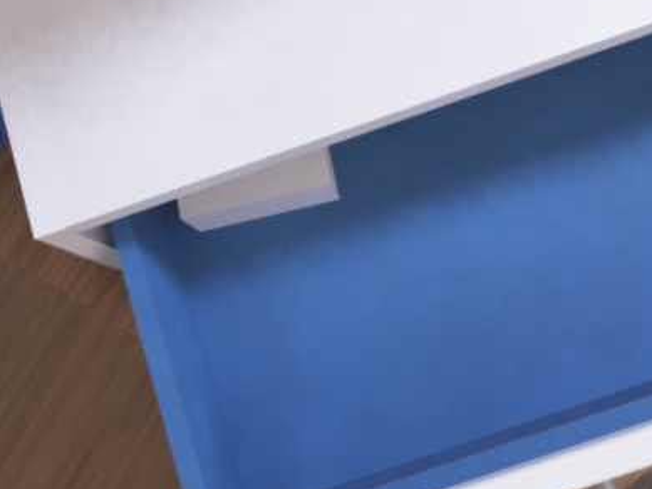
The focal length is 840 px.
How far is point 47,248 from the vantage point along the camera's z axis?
30.70 inches

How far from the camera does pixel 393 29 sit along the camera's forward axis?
0.299 metres

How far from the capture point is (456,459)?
0.987 feet

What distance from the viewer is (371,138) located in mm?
381

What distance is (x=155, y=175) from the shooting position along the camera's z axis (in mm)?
301

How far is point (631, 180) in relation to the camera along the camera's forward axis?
14.32 inches

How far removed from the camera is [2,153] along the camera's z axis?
2.626 feet

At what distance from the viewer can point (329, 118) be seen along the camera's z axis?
0.297 m

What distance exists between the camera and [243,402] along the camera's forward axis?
37.0 cm
